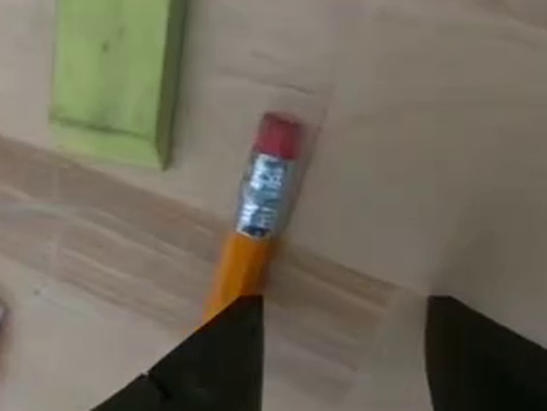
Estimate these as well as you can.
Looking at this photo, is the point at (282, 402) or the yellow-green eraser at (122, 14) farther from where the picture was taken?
The point at (282, 402), it's more distant.

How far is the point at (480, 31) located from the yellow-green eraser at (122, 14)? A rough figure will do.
It's about 5 cm.

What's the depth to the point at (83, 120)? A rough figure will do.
Looks like 10 cm.

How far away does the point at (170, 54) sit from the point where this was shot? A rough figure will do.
Approximately 10 cm.

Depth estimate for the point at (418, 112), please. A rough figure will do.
The depth is 10 cm.

